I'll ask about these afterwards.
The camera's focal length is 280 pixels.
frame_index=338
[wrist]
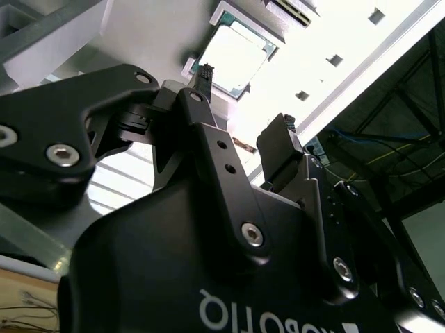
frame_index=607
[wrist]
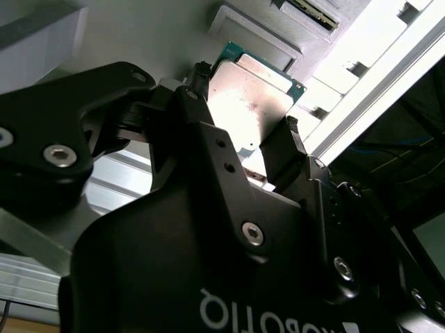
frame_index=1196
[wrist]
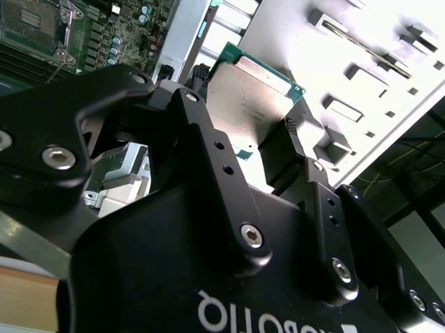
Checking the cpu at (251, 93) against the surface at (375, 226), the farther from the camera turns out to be the cpu at (251, 93).
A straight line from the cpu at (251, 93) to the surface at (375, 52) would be 280 mm long.
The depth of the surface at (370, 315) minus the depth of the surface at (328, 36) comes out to -247 mm.
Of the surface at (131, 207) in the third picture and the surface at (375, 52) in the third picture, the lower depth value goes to the surface at (131, 207) in the third picture.
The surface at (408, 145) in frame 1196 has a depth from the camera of 1473 mm.
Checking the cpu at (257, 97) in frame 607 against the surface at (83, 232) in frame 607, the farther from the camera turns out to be the cpu at (257, 97) in frame 607.
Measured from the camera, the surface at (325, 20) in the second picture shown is 143 mm away.
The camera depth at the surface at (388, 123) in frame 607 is 1177 mm.
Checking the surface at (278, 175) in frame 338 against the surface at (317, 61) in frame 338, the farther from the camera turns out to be the surface at (317, 61) in frame 338.
